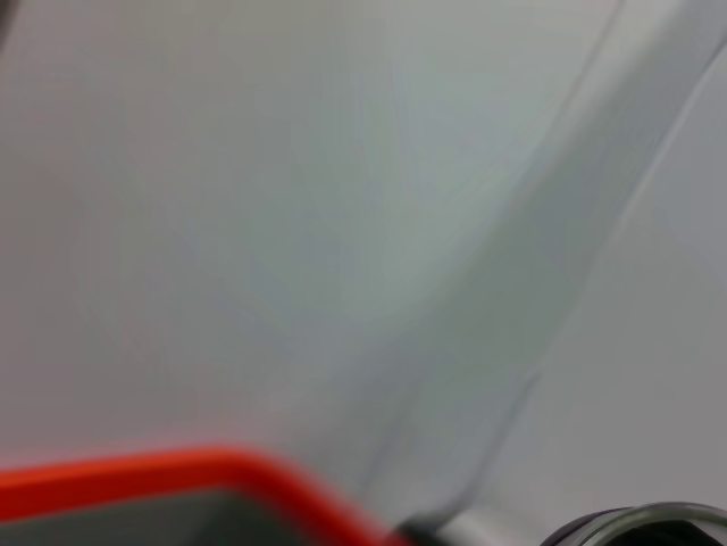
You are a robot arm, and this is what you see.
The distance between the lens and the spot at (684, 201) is 84.1 centimeters.
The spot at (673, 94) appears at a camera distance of 78.4 centimeters.
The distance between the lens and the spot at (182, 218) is 32.8 centimeters.
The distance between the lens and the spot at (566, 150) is 63.6 centimeters.
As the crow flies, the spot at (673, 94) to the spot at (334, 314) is 54.0 centimeters.
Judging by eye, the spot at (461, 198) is 52.4 centimeters from the camera.
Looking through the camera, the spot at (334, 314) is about 46.5 centimeters away.
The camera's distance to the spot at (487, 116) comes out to 49.5 centimeters.
